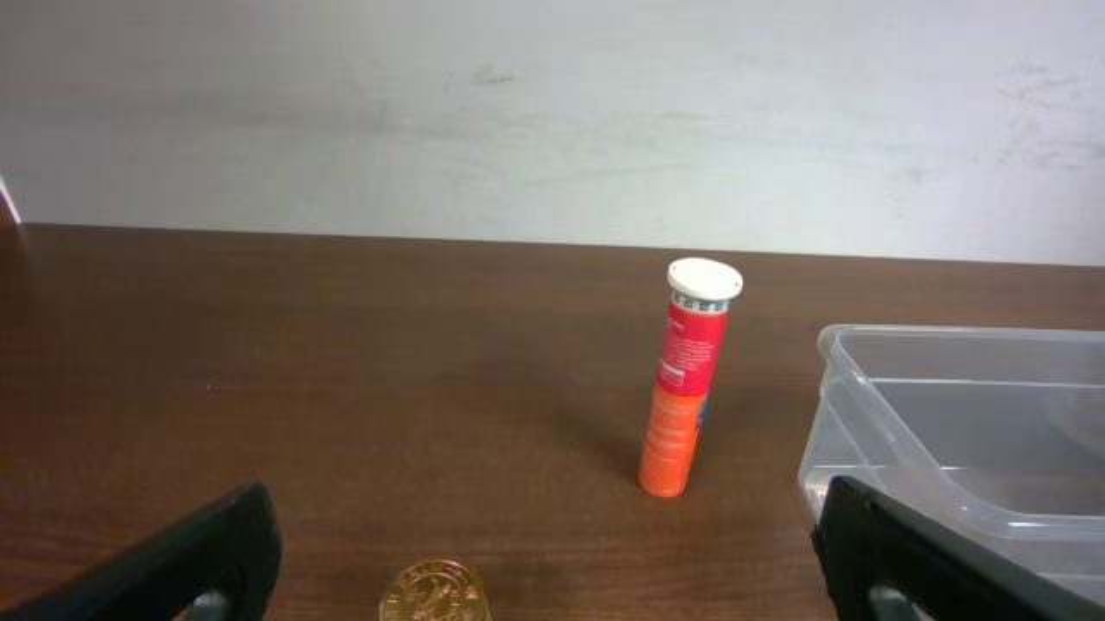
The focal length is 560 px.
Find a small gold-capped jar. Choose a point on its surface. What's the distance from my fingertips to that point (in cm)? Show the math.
Where the fingertips would meet: pixel (548, 509), depth: about 9.5 cm
Small gold-capped jar: pixel (435, 594), depth: about 20.6 cm
Forward = object depth - fingertip depth = 20.6 - 9.5 = 11.1 cm
Right of the fingertips: about -4.3 cm
Down from the fingertips: about 7.1 cm
Straight-line distance = sqrt(forward^2 + right^2 + down^2) = sqrt(11.1^2 + (-4.3)^2 + 7.1^2) = 13.9 cm
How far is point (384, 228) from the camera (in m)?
0.62
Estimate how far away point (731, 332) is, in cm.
48.2
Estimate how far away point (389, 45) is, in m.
0.53
